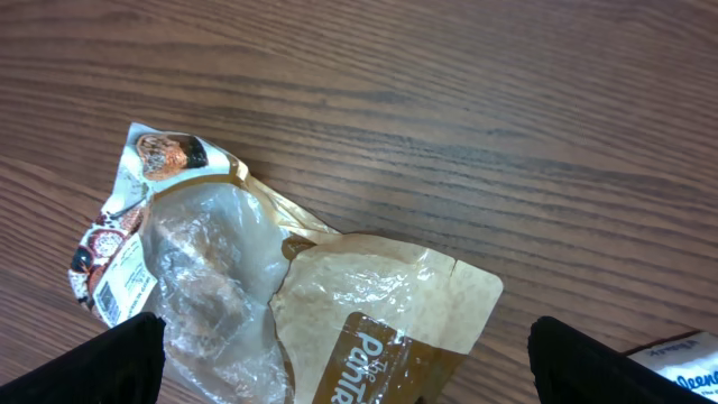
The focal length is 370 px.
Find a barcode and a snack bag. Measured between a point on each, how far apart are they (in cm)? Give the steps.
Barcode: pixel (106, 303), depth ≈ 20.1 cm
Snack bag: pixel (318, 314), depth ≈ 18.8 cm
Gap across the image ≈ 12.0 cm
Depth gap = 20.1 - 18.8 = 1.3 cm
Distance = sqrt(gap across the image^2 + depth gap^2) = sqrt(12.0^2 + 1.3^2) = 12.1 cm
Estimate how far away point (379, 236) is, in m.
0.22
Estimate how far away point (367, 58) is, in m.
0.22
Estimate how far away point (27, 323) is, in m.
0.24
